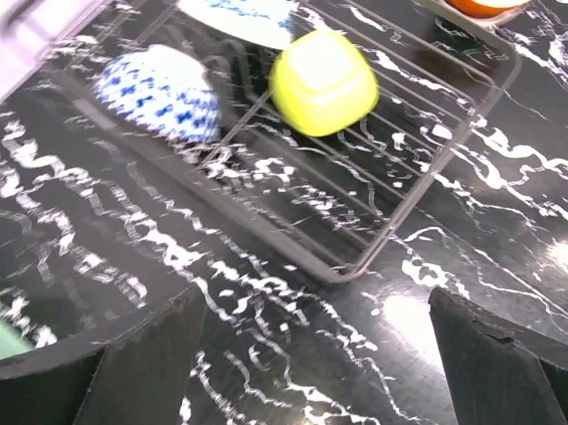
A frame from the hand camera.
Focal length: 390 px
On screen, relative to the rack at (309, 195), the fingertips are lower.
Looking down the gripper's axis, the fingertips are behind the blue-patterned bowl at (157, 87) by 9 in.
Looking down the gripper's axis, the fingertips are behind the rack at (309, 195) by 9 in.
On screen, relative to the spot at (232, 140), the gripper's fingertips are lower.
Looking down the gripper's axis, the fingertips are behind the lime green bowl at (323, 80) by 11 in.
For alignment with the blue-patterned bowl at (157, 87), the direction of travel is left.
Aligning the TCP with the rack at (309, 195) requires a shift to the left.
